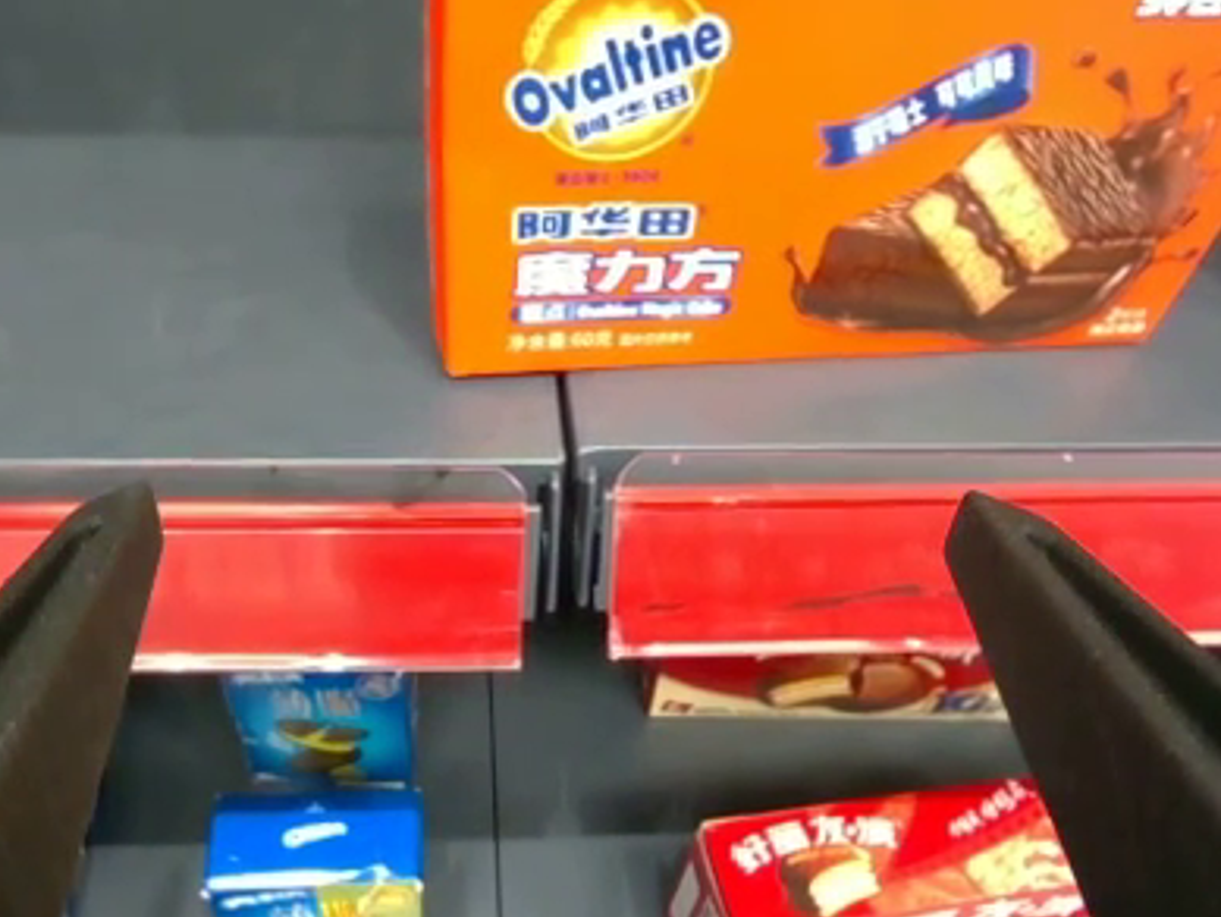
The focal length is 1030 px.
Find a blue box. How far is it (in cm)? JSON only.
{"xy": [315, 852], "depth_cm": 45.6}
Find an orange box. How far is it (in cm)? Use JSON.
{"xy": [761, 174], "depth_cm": 20.8}
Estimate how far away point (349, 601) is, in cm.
23.0
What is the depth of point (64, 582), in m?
0.10
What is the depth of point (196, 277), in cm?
26.6
